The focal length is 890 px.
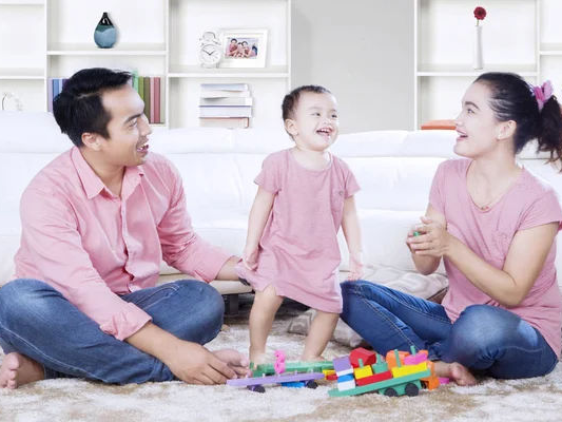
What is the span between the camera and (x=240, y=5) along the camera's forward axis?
5234 mm

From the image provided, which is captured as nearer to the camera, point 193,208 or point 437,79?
point 193,208

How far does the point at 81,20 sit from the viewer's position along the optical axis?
524 cm

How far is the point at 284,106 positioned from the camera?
2264 mm

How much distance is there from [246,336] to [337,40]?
288 centimetres

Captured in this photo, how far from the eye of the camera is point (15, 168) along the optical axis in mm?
3238

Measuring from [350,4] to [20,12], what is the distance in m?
1.94

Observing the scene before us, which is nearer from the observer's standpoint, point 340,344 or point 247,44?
point 340,344

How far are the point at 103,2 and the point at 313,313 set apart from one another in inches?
126

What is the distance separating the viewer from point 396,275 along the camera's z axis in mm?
2625

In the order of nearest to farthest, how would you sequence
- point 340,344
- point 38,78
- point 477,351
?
point 477,351
point 340,344
point 38,78

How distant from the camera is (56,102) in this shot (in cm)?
212

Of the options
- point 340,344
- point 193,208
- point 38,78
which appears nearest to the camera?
point 340,344

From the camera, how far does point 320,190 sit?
2.19m

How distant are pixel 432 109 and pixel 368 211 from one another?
2.36 m

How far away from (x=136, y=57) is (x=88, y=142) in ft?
10.9

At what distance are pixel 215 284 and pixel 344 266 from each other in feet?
1.34

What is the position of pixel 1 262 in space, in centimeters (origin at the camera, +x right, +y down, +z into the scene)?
(-78, 14, 251)

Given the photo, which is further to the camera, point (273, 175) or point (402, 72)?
point (402, 72)

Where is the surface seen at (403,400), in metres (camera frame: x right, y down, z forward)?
(0.25, 0.39, 1.82)

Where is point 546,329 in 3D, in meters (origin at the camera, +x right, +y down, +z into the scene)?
(0.61, 0.27, 2.04)

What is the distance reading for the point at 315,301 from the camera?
216cm

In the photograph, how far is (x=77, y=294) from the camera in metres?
1.93
